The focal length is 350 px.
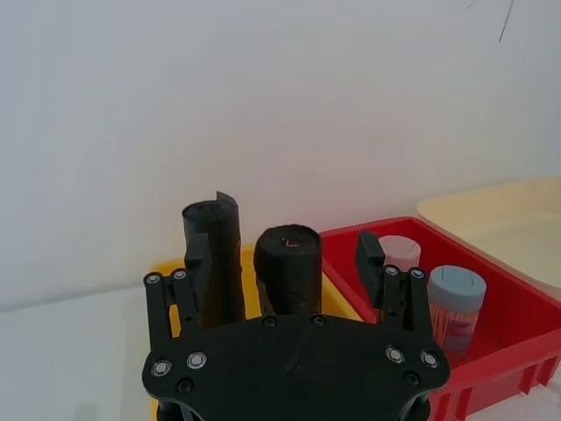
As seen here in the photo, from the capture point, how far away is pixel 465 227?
1.889ft

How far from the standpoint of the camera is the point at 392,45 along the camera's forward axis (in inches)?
18.31

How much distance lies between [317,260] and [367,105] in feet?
1.075

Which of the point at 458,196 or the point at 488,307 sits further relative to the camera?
the point at 458,196

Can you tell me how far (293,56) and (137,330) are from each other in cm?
38.0

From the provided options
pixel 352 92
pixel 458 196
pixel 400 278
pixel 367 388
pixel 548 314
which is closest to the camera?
pixel 367 388

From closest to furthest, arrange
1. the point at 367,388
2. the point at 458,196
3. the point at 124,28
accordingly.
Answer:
1. the point at 367,388
2. the point at 124,28
3. the point at 458,196

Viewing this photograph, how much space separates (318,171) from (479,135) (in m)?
0.294

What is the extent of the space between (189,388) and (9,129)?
16.21 inches

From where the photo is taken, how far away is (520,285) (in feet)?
1.120

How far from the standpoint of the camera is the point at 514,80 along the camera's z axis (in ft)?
1.812

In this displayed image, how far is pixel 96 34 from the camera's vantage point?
1.183ft

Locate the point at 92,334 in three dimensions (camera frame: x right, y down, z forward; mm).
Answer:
(-216, 138, 393)

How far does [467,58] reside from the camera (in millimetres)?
510

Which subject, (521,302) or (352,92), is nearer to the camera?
(521,302)

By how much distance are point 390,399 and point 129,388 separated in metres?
0.316

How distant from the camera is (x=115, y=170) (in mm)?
421

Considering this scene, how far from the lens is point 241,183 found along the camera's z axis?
18.77 inches

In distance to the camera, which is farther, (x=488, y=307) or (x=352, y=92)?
(x=352, y=92)

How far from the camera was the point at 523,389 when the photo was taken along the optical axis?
30.7 cm

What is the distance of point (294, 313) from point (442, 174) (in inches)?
17.77

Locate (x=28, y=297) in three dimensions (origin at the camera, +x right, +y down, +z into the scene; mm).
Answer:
(-331, 109, 448)

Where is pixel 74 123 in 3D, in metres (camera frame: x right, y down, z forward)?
(-0.233, -0.103, 0.388)
